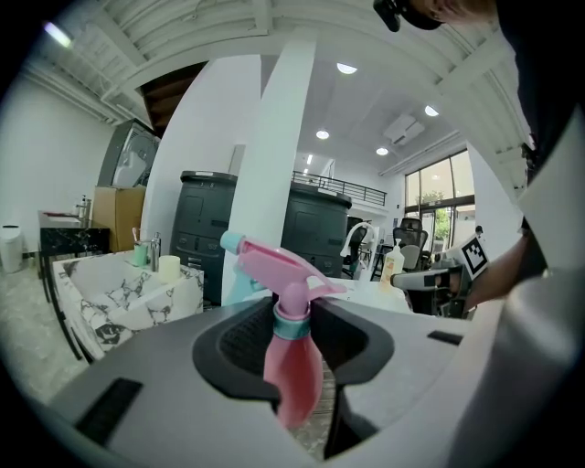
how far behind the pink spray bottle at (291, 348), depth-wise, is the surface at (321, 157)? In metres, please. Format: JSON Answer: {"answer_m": 5.69}
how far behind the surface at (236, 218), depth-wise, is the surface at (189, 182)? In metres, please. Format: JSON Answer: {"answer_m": 0.27}
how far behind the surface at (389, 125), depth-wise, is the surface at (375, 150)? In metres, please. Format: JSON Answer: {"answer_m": 1.54}
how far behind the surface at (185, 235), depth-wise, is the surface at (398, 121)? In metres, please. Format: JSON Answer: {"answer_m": 2.47}
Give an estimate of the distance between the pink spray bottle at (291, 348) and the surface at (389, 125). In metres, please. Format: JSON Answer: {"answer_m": 6.49}
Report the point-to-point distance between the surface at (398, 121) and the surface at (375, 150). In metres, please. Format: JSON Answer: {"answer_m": 1.97}
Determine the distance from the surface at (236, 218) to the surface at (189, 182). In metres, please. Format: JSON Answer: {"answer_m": 0.63}
